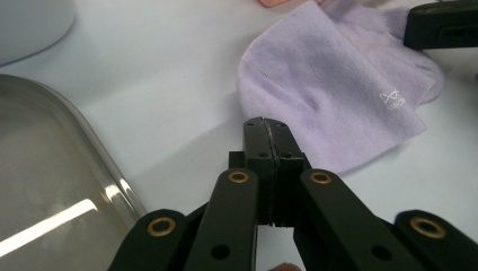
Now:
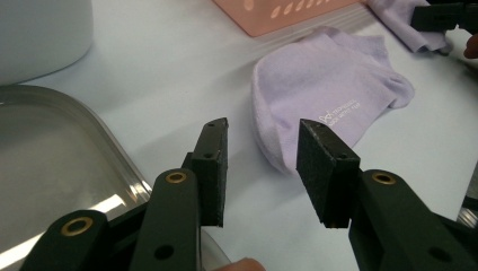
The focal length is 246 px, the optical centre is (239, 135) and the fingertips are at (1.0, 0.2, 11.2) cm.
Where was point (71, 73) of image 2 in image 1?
[50, 57]
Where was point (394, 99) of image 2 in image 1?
[430, 87]
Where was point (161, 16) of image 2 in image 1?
out of view
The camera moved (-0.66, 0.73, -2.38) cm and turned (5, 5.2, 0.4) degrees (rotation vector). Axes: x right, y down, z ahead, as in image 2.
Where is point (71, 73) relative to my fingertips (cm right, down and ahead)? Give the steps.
In image 1: (50, 57)
Lens distortion: small
Corrected for the turn = (50, 57) rotated by (-5, -5.2, -0.4) degrees = (17, 76)
Disparity in x = 17 − 71 = -54 px
Pixels from centre = 17 − 239 = -222 px
Depth = (focal length × move right − pixels from centre × move ahead) ÷ disparity = (246 × (-0.66) − (-222) × (-2.38)) ÷ (-54) = (-162.36 − 528.36) ÷ (-54) = -690.72 ÷ (-54) = 12.8 cm
Right of the camera = (x − centre x) × depth ÷ focal length = (71 − 239) × 12.8 ÷ 246 = -8.7 cm
Down from the camera = (y − centre y) × depth ÷ focal length = (73 − 135) × 12.8 ÷ 246 = -3.2 cm
Offset = (right, down, depth) − fingertips = (-8.7, -3.2, 12.8) − (1.0, 0.2, 11.2) = (-9.7, -3.4, 1.6) cm
If I closed now, would that point be between the fingertips? no
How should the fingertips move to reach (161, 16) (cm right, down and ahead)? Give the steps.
In image 1: out of view, so can't triangulate
Depth by eye ≈ 16.8 cm
Right of the camera = (x − centre x) × depth ÷ focal length = (161 − 239) × 16.8 ÷ 246 = -5.3 cm
Down from the camera = (y − centre y) × depth ÷ focal length = (16 − 135) × 16.8 ÷ 246 = -8.1 cm
Offset = (right, down, depth) − fingertips = (-5.3, -8.1, 16.8) − (1.0, 0.2, 11.2) = (-6.3, -8.3, 5.6) cm
If I closed now, would that point be between the fingertips? no
